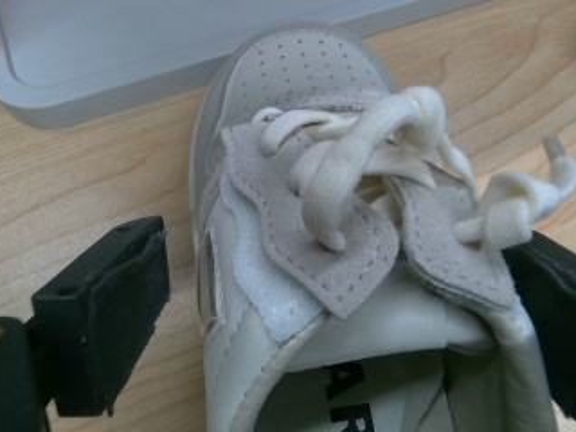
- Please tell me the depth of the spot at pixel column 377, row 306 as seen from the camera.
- 0.061 meters.
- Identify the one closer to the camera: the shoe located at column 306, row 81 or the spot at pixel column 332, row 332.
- The spot at pixel column 332, row 332.
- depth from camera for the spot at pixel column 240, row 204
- 0.070 meters.
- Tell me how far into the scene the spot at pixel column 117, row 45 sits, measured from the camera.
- 0.149 meters.
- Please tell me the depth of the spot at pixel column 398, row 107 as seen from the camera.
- 0.054 meters.
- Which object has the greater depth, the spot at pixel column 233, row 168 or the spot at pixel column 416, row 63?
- The spot at pixel column 416, row 63.
